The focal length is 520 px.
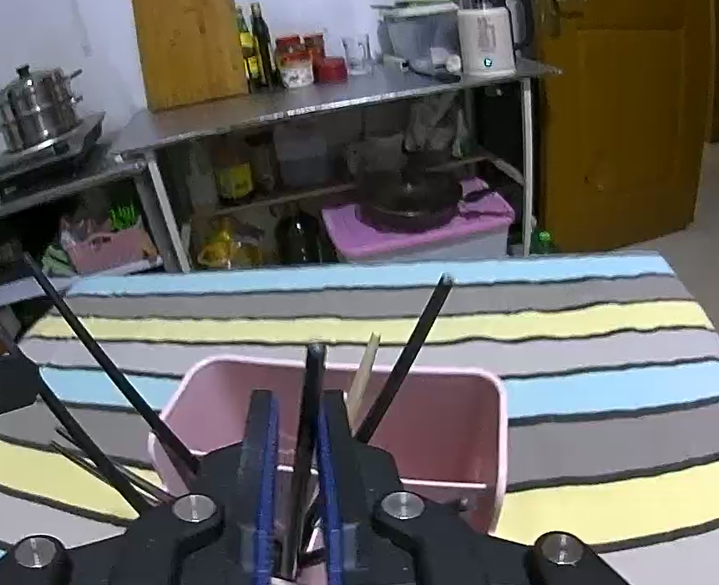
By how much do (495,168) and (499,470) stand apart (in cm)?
155.6

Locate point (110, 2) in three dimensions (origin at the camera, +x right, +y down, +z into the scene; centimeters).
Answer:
(-73.9, -89.9, 126.1)

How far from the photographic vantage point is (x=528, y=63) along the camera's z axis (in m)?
1.301

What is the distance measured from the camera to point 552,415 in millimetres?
355

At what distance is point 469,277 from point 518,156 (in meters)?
1.092

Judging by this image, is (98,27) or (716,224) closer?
(98,27)

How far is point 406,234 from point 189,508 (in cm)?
137.0

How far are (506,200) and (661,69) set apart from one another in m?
0.779

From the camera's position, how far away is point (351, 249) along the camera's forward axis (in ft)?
4.584

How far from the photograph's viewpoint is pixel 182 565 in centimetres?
6.7

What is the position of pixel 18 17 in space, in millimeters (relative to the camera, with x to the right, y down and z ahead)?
(-1046, -873, 1184)

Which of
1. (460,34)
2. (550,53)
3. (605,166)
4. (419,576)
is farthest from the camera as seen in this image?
(605,166)

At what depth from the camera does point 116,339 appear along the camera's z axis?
1.639 feet

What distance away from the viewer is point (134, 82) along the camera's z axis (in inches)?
55.60

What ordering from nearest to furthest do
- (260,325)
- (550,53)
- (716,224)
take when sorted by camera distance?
(260,325), (550,53), (716,224)

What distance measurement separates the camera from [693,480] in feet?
0.919

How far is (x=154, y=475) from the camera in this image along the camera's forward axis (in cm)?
34.6

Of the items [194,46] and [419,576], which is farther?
[194,46]

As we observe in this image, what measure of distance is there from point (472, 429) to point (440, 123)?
4.782ft

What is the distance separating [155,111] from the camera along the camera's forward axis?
4.677 ft

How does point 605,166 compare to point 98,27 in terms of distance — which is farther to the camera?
point 605,166

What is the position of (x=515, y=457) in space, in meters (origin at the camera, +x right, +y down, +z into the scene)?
(0.110, 0.113, 0.333)

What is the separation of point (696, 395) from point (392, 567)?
0.376m
